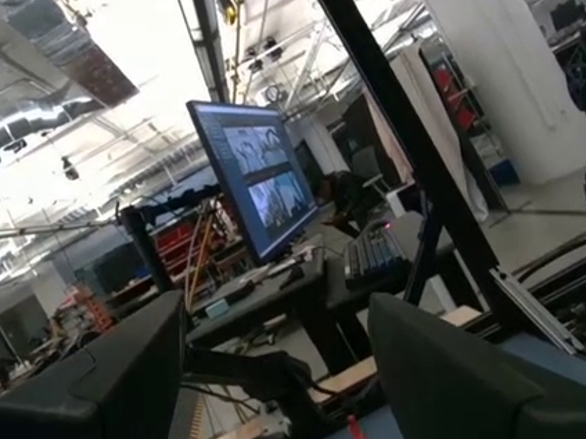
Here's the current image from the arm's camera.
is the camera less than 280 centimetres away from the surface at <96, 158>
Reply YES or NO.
NO

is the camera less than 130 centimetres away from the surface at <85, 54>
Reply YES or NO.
NO

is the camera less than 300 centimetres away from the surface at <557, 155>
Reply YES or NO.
NO

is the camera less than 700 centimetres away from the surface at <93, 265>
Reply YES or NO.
YES

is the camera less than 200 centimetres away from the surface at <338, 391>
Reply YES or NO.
YES

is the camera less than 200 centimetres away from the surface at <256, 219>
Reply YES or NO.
YES

